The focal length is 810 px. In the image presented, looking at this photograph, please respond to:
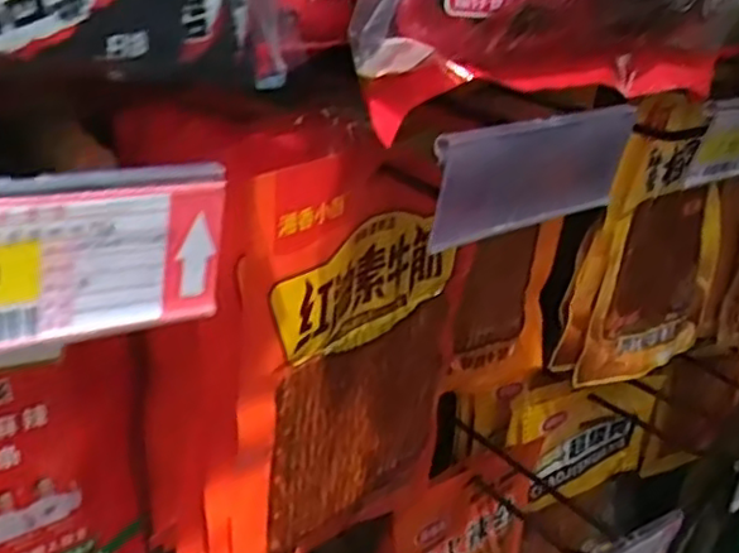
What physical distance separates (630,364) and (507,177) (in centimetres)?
45.4

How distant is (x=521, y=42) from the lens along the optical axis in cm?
28.0

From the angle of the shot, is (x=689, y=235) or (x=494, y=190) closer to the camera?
(x=494, y=190)

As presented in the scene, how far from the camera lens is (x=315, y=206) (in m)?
0.341

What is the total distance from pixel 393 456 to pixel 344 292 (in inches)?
5.21

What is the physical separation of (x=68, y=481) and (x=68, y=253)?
0.240m

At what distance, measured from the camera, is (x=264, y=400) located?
0.364 m

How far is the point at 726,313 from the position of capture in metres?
0.742

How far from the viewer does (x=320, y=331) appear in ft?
1.227

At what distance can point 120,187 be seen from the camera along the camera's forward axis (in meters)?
0.197

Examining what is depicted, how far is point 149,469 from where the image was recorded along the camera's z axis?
17.80 inches

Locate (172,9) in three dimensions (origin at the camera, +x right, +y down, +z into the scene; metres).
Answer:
(-0.048, -0.065, 0.197)

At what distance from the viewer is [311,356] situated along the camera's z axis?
0.375 metres

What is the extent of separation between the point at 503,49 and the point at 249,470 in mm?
227

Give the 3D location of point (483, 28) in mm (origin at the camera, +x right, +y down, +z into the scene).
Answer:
(38, -82, 268)

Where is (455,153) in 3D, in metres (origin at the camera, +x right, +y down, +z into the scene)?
(0.028, -0.041, 0.268)

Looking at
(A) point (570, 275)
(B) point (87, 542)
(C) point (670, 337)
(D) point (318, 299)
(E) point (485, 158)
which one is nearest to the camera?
(E) point (485, 158)

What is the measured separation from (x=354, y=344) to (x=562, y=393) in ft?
1.356

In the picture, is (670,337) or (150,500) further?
(670,337)

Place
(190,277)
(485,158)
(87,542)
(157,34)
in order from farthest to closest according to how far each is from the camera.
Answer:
(87,542) → (485,158) → (190,277) → (157,34)

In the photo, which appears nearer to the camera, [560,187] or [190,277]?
[190,277]

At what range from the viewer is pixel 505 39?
27.8cm

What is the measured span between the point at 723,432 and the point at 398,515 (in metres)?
0.384
